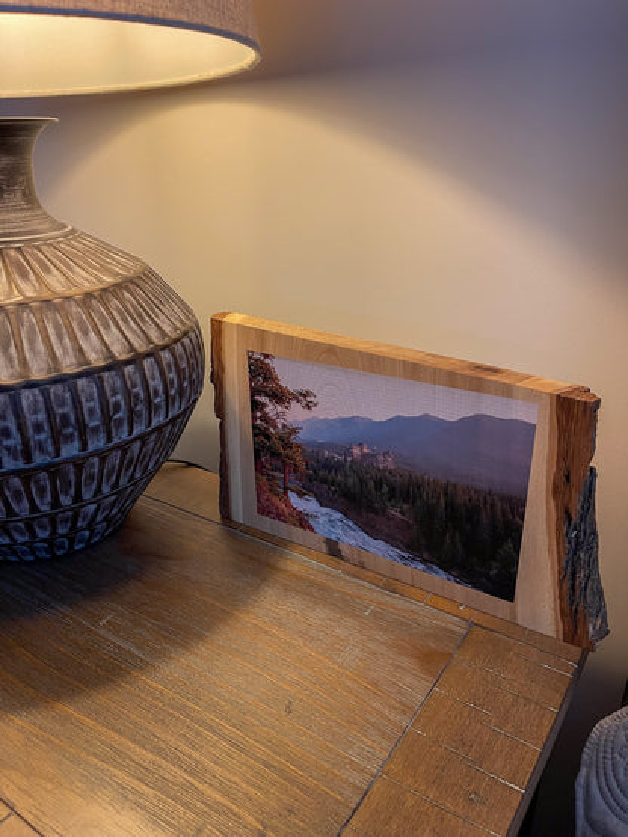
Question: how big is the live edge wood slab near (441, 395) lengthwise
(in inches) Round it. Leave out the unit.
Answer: 13

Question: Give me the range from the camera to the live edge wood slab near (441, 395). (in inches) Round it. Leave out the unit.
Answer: 31

